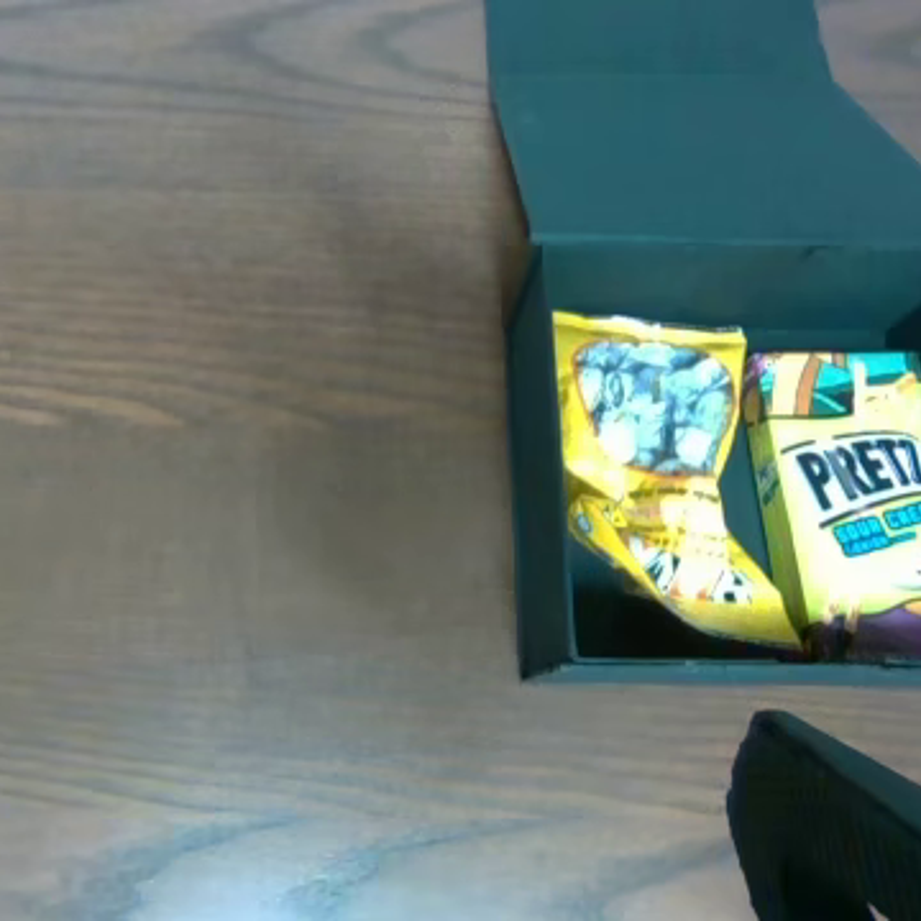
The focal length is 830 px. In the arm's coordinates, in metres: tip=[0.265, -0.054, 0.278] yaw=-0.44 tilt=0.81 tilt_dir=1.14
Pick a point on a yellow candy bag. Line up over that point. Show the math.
Yellow candy bag: at (648, 374)
Where the gripper would land: (342, 762)
Offset right in the image ~ 0.140 m
Offset up in the image ~ 0.171 m
Image right, in the arm's axes = (cos(yaw), sin(yaw)) = (cos(-0.44), sin(-0.44)) = (0.905, -0.426)
Image up, in the arm's axes = (-sin(yaw), cos(yaw)) = (0.426, 0.905)
Move = offset right * image right + offset up * image up = 0.140 * (0.905, -0.426) + 0.171 * (0.426, 0.905) = (0.200, 0.095) m
Goal = tip + move = (0.265, -0.054) + (0.200, 0.095) = (0.465, 0.041) m
Distance to move = sqrt(0.200**2 + 0.095**2) = 0.221 m
Lined up before moving (within 0.02 m)? 0.221 >= 0.02, so no
